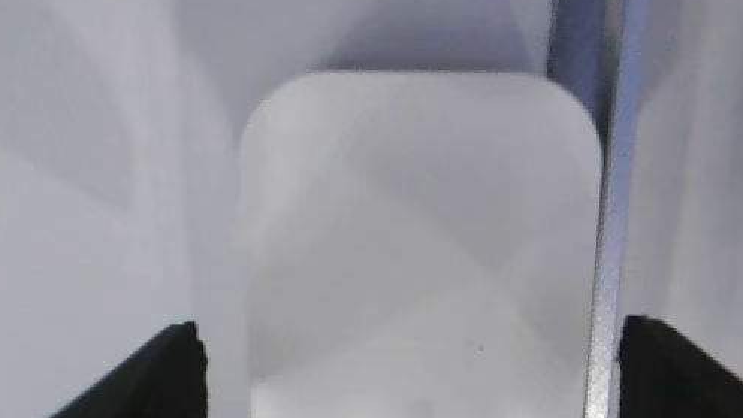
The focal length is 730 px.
[request] In the left-right direction, how far is the eraser at (414, 227) from the fingers?
[reply] 1 mm to the right
[request] Gripper-frame vertical error to the eraser at (414, 227)?
[reply] 19 mm up
[request] Distance from the jaw tips to the eraser at (414, 227) along the approach axis?
a. 50 mm
b. 98 mm
c. 26 mm
d. 13 mm
[reply] d
